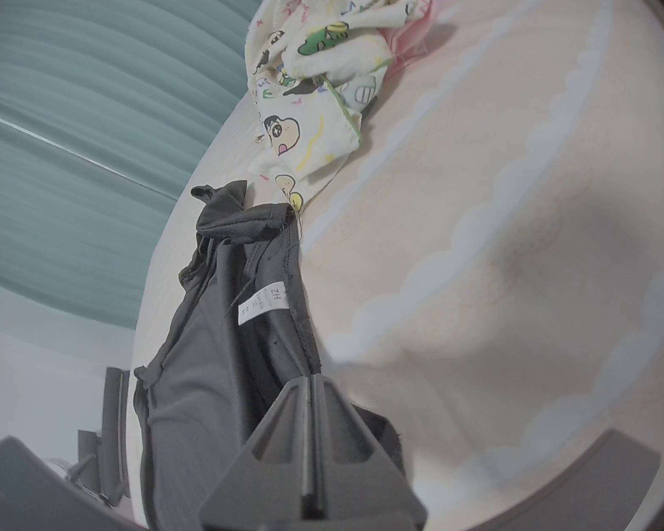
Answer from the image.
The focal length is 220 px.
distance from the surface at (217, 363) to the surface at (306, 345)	11.1 centimetres.
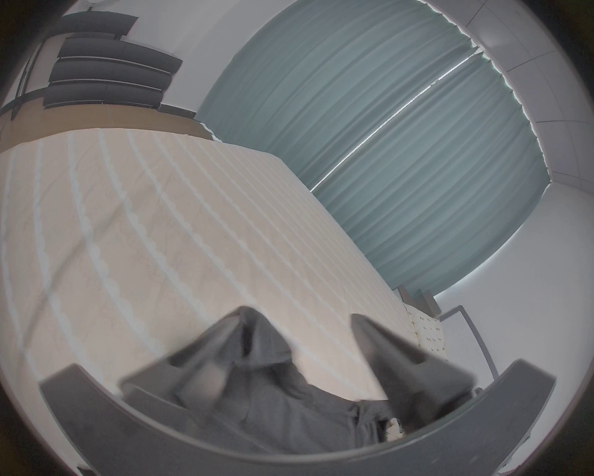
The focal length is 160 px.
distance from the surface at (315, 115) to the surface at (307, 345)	152.0 centimetres.
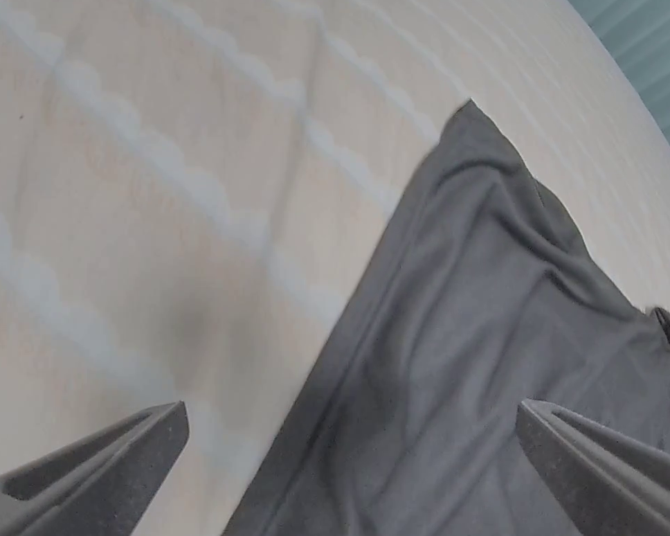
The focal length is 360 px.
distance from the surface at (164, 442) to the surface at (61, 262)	8.6 centimetres.
